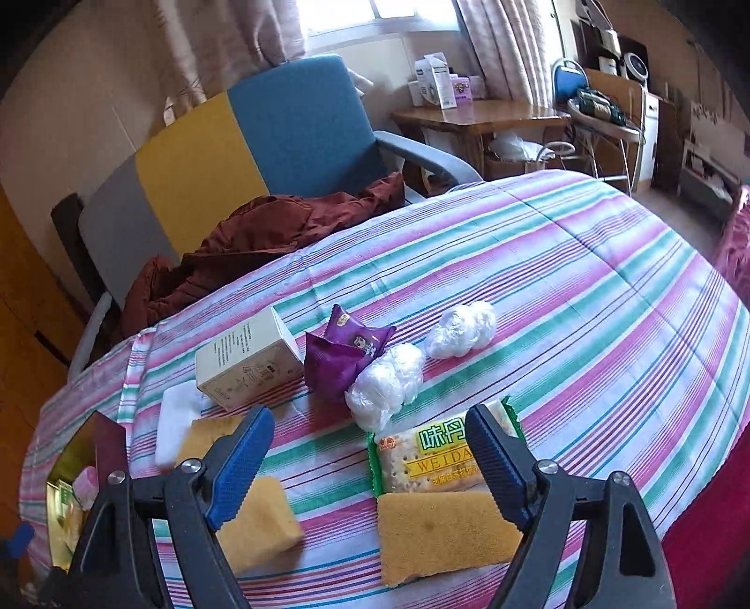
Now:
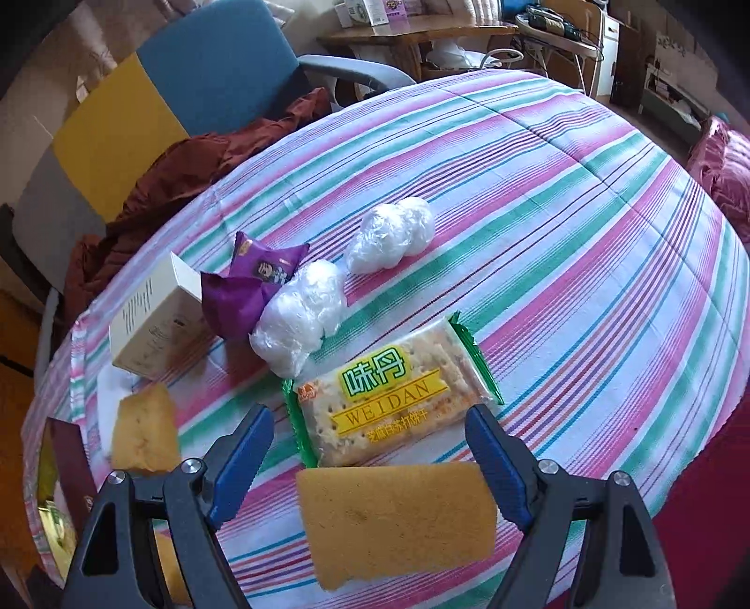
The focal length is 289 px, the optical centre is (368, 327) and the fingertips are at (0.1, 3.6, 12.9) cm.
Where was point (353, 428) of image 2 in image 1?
[422, 474]
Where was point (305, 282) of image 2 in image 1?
[398, 359]
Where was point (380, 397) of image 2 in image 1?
[446, 453]
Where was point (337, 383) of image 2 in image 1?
[414, 439]
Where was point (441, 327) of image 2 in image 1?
[495, 405]
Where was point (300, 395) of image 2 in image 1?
[381, 445]
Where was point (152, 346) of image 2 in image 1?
[239, 382]
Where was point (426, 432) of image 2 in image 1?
[475, 482]
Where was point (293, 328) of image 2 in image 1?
[385, 393]
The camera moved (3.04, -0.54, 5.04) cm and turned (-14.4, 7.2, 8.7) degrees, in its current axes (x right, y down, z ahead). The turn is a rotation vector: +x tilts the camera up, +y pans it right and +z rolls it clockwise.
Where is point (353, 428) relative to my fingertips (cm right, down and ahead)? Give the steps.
In image 1: (422, 474)
Lens distortion: too large to triangulate
Depth by eye ≈ 13.7 cm
Right of the camera ≈ -0.7 cm
Down from the camera ≈ 5.0 cm
Offset = (right, down, depth) − fingertips = (-0.7, 5.0, 13.7) − (0.1, 3.6, 12.9) = (-0.8, 1.4, 0.8) cm
Between the fingers? maybe
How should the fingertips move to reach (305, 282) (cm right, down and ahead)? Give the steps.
In image 1: (398, 359)
Lens distortion: small
With the camera's turn undone = (398, 359) rotated by (14.4, -7.2, -8.7) degrees = (361, 284)
Shift in x = 361 − 305 = 56 px
Pixels from centre = 361 − 368 = -7 px
Depth = (focal length × move right − pixels from centre × move ahead) / shift = (289 × 3.04 − (-7) × 5.04) / 56 = (878.56 − (-35.28)) / 56 = 913.84 / 56 = 16.3 cm
Right of the camera = (x − centre x) × depth / focal length = (305 − 368) × 16.3 / 289 = -3.6 cm
Down from the camera = (y − centre y) × depth / focal length = (282 − 327) × 16.3 / 289 = -2.5 cm
Offset = (right, down, depth) − fingertips = (-3.6, -2.5, 16.3) − (0.1, 3.6, 12.9) = (-3.7, -6.1, 3.4) cm
Between the fingers? no
